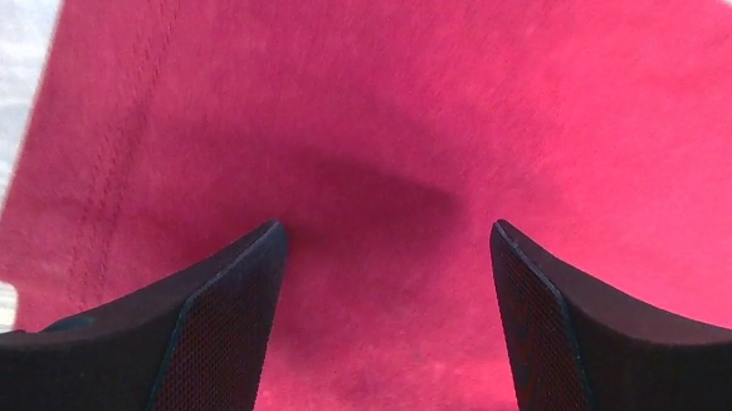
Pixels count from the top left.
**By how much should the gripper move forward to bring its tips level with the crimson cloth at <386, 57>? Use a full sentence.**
The remaining forward travel before the fingers are even with the crimson cloth at <386, 57> is 0.038 m.

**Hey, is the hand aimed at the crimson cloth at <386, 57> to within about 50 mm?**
Yes

